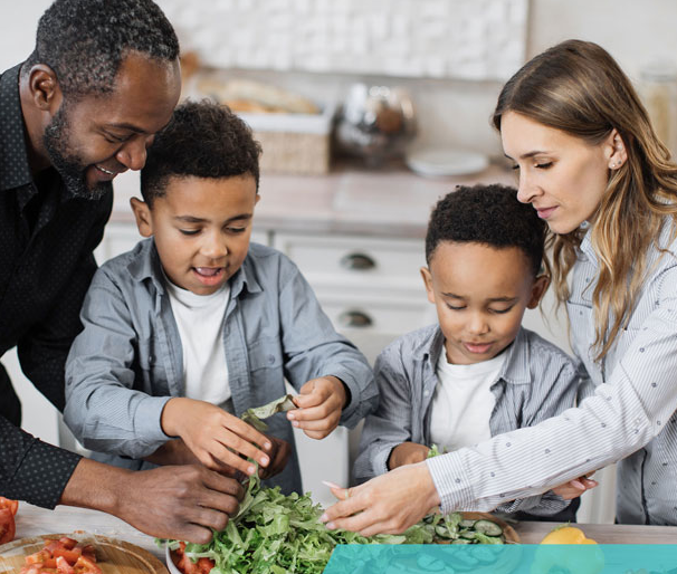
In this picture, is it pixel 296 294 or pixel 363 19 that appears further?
pixel 363 19

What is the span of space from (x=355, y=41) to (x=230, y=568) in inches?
91.6

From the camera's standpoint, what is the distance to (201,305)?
1670 mm

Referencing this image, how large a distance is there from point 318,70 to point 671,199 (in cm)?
199

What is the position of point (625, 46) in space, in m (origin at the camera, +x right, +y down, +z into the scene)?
(0.98, -0.82, 3.27)

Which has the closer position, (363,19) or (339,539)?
(339,539)

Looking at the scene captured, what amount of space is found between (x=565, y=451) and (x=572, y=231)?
462mm

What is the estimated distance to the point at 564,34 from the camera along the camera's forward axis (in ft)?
10.7

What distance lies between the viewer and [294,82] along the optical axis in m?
3.38

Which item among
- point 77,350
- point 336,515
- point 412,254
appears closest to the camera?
point 336,515

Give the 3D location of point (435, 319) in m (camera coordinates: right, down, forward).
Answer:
(0.30, 0.10, 2.93)

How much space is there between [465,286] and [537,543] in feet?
1.41

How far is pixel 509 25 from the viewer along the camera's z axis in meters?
3.22

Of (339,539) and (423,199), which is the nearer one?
(339,539)

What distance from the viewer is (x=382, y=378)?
1712mm

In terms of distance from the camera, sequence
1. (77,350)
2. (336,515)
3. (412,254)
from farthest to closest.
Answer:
(412,254), (77,350), (336,515)

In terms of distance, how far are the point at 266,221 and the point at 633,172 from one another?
1.45 meters

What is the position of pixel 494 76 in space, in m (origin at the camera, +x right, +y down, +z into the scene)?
(0.54, -0.73, 3.28)

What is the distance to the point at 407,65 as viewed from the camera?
3.29m

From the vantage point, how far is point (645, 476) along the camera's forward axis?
1.61 metres

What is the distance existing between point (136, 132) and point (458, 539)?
77 cm

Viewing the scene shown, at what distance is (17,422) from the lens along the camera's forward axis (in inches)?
78.6

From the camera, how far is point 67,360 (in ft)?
5.27
